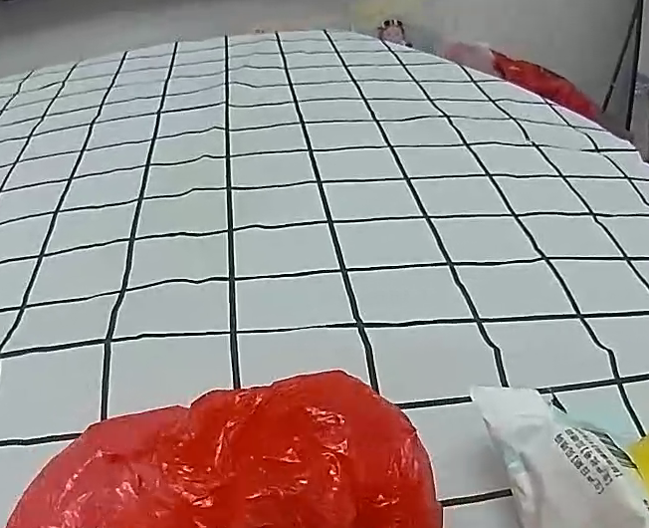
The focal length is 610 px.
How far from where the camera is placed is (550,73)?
130.9cm

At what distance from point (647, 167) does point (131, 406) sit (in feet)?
1.10

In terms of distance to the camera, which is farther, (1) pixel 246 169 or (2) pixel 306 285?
(1) pixel 246 169

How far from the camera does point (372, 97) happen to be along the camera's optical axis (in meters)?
0.42

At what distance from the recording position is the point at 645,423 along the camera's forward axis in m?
0.19

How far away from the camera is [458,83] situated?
0.45m

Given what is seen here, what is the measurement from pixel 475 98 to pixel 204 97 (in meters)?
0.19

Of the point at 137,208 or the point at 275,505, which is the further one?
the point at 137,208

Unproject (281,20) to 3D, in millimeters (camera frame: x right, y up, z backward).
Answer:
(-87, 537, -1260)

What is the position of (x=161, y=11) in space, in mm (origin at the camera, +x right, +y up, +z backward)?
(-332, 553, -1198)

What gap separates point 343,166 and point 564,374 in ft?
0.56

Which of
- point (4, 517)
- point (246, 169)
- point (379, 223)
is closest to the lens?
point (4, 517)

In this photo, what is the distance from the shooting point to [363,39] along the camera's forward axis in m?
0.54

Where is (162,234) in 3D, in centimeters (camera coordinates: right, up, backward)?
(-7.5, 1.5, -28.1)

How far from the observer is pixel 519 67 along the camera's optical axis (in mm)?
1286

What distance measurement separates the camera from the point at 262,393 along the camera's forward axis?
0.12m

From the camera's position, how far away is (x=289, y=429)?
4.42 inches

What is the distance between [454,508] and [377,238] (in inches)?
5.44

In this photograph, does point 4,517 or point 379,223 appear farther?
point 379,223

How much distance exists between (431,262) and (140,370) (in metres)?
0.13

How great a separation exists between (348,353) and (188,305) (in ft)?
0.22

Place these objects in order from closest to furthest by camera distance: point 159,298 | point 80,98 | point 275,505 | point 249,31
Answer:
point 275,505, point 159,298, point 80,98, point 249,31

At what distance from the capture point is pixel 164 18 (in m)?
1.21
